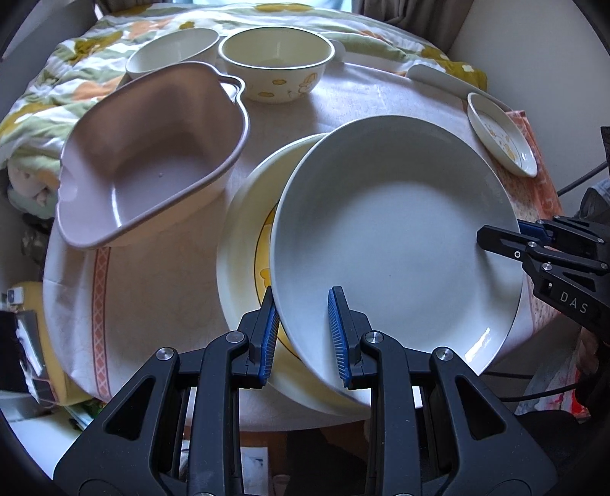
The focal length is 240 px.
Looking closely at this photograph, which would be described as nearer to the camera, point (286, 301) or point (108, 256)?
point (286, 301)

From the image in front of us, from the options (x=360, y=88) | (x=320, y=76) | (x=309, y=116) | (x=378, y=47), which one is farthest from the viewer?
(x=378, y=47)

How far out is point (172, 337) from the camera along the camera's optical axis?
5.30 inches

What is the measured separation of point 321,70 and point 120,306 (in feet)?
0.84

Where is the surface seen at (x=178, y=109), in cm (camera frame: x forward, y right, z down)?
(16.3, -11.5, -12.3)

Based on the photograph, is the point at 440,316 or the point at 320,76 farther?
the point at 320,76

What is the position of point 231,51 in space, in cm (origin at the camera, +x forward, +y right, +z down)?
(16.4, -7.4, -19.2)

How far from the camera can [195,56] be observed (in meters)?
0.15

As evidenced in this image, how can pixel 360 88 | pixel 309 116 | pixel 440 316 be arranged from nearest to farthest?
1. pixel 440 316
2. pixel 309 116
3. pixel 360 88

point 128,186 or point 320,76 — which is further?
point 320,76

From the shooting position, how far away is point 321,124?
20.5 centimetres

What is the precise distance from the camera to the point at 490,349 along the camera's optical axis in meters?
0.10

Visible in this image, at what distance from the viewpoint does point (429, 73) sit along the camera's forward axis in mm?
245

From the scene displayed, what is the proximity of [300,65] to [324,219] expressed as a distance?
20.1 centimetres

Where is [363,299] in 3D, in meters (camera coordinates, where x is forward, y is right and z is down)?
(0.126, 0.032, 0.029)

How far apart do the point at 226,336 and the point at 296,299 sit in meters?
0.04

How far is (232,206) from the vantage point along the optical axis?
0.434ft

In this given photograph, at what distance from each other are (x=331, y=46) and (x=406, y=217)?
187mm

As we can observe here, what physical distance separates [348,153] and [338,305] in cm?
8.6

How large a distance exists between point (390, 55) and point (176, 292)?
2.583 feet

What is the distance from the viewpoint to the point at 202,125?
172mm

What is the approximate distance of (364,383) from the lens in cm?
6.5

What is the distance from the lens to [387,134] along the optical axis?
5.20 inches
